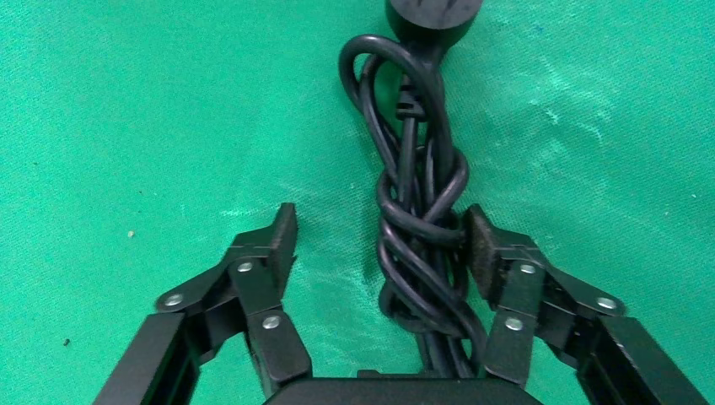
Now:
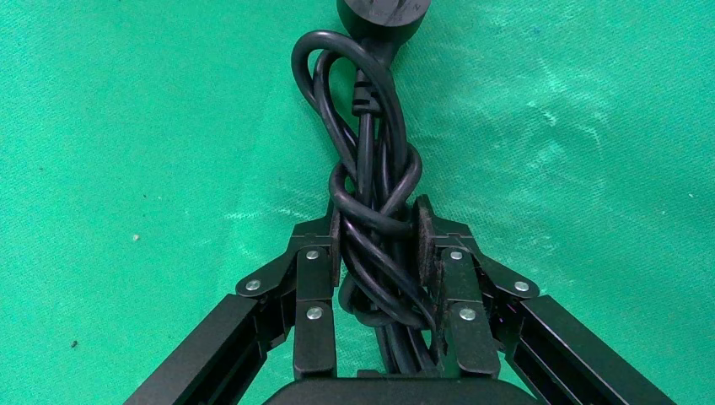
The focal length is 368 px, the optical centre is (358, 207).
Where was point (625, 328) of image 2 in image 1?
hidden
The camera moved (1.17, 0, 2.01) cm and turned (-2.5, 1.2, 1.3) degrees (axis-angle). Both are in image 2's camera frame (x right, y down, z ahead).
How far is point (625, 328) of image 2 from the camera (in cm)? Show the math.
In image 1: hidden, so can't triangulate
Depth ≈ 17.1 cm
